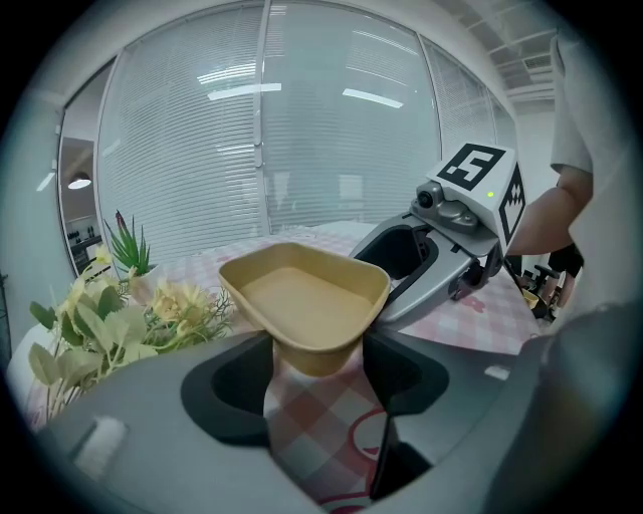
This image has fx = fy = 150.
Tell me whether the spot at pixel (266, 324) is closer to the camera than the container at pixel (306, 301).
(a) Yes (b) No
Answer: a
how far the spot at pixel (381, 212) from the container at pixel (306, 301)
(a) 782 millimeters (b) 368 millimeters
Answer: a
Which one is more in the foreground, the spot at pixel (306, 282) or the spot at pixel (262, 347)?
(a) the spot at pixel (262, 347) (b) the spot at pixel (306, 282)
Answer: a
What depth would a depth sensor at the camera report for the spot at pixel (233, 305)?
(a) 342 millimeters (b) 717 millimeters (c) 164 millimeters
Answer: c
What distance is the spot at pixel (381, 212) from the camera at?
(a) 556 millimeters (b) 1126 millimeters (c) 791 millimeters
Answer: c
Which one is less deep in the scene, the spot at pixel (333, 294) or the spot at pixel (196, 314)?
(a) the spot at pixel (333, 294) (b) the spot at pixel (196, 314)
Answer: b
